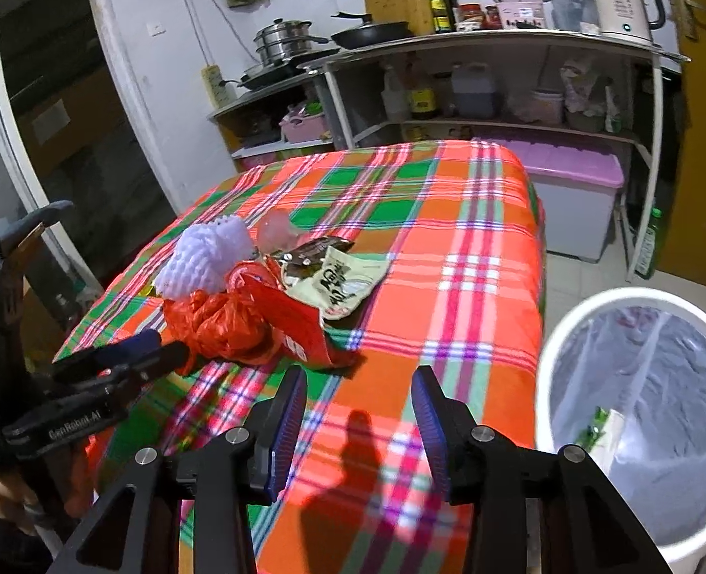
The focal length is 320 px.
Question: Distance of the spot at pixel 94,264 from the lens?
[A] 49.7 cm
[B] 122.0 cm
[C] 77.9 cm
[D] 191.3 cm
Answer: [D] 191.3 cm

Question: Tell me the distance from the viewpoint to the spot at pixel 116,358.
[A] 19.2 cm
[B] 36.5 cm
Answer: [A] 19.2 cm

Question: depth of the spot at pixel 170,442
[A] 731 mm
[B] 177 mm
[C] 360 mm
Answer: [B] 177 mm

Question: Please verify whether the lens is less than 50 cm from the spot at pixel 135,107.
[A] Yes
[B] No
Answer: [B] No

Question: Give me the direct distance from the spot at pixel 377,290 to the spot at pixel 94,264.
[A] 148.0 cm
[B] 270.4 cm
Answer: [B] 270.4 cm

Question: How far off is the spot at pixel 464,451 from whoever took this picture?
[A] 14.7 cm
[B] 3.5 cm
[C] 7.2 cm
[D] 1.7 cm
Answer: [C] 7.2 cm

